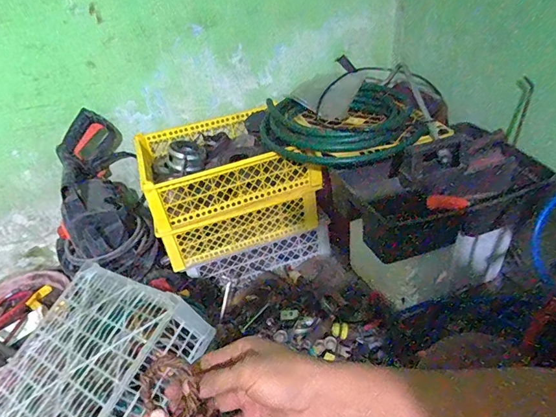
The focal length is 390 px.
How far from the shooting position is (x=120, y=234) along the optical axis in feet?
3.244

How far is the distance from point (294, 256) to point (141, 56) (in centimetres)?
68.3

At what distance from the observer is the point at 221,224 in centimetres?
100.9

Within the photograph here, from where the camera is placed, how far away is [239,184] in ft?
3.143

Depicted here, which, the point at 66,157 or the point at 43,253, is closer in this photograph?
the point at 66,157

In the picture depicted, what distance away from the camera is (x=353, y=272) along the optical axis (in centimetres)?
108.5

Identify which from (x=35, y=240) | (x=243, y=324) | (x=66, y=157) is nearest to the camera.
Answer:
(x=243, y=324)

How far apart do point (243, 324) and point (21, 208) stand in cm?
73.2

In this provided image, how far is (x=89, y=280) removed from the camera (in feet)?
2.794

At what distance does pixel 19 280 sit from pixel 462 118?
4.432ft

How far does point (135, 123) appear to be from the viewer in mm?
1096

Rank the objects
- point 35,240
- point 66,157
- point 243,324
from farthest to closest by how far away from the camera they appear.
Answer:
1. point 35,240
2. point 66,157
3. point 243,324

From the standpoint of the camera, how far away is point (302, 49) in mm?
1103

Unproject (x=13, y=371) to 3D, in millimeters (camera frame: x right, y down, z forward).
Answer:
(-520, 322, 767)

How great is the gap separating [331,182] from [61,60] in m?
0.725

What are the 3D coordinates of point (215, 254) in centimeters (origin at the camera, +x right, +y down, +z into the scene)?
(-17.0, 12.6, 106.0)

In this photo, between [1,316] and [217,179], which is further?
[1,316]

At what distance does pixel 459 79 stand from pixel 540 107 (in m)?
0.240

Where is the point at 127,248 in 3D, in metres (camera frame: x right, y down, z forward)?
(-0.386, 0.103, 1.006)

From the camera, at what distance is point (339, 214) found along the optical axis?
1.036 meters

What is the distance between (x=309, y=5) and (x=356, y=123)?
0.335m

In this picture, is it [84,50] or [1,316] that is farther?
[1,316]

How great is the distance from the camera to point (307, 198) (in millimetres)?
1039
